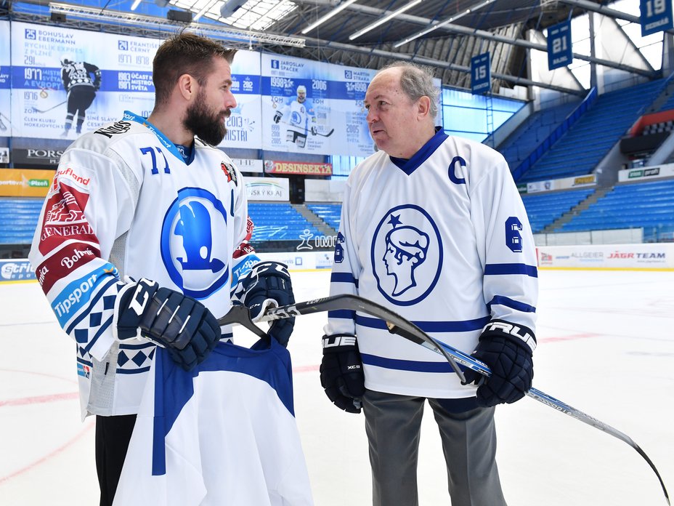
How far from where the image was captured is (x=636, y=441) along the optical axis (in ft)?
7.61

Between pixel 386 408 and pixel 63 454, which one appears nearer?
pixel 386 408

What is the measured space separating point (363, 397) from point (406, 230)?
438 millimetres

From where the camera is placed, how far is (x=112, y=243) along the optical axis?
1.22 metres

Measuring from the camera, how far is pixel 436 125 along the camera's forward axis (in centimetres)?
159

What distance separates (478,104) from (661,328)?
70.8ft

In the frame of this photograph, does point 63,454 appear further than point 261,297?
Yes

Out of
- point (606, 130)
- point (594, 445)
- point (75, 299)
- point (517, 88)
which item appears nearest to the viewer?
point (75, 299)

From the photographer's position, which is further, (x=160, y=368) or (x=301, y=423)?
(x=301, y=423)

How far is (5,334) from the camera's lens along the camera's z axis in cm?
538

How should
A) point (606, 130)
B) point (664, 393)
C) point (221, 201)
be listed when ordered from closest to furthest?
point (221, 201) < point (664, 393) < point (606, 130)

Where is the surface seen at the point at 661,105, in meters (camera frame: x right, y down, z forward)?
(11.82, -5.39, 21.52)

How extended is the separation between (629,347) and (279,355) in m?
3.65

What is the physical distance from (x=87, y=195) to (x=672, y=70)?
84.6 feet

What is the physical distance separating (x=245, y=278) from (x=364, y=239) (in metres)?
0.31

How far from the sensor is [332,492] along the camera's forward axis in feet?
6.51

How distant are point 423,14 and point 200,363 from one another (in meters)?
18.0

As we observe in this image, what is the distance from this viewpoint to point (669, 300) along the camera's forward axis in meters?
6.71

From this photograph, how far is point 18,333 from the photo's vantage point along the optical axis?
17.8 feet

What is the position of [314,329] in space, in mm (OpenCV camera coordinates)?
(-202, 681, 5323)

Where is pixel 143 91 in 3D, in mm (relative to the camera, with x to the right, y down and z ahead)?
(-5345, -4466, 16674)

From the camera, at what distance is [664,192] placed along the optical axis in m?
17.0

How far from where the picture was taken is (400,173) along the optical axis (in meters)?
1.48
